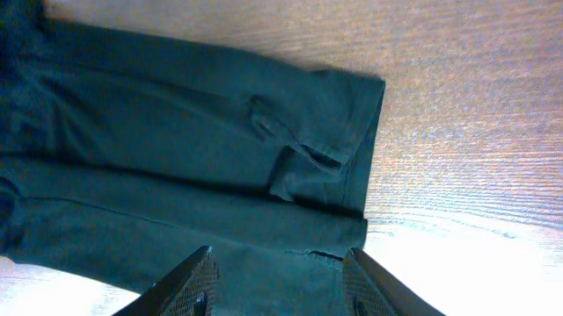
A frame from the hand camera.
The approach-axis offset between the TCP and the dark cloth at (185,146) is 21 centimeters.
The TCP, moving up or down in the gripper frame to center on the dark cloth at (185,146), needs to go 4 centimeters down.
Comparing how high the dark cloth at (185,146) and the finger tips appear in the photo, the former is higher.
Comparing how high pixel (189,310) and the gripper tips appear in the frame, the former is lower.
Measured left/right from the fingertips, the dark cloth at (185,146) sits 10 centimeters to the left.
